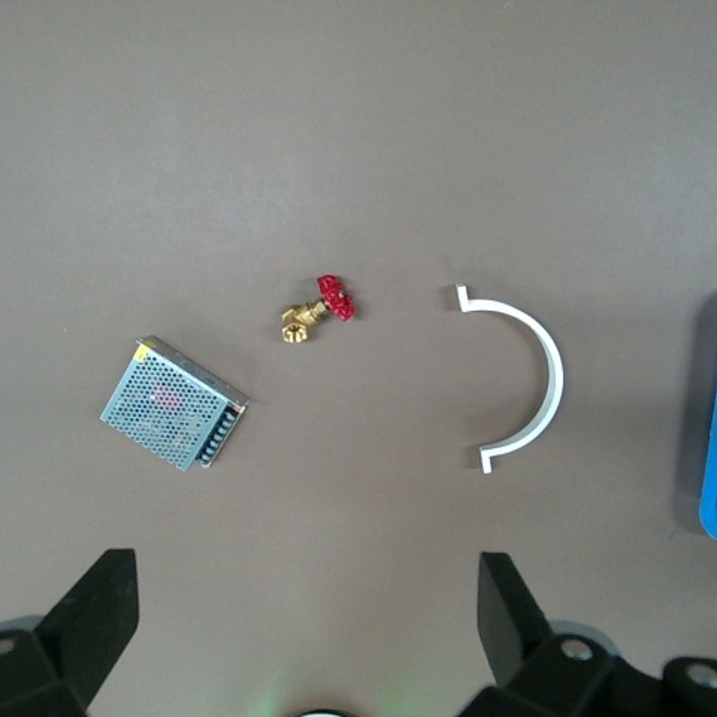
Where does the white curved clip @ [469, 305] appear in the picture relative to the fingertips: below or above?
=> above
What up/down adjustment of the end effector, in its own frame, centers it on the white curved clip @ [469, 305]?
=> up by 3.3 in
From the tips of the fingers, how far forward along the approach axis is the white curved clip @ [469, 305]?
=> 16.4 in
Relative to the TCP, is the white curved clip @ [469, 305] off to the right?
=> yes
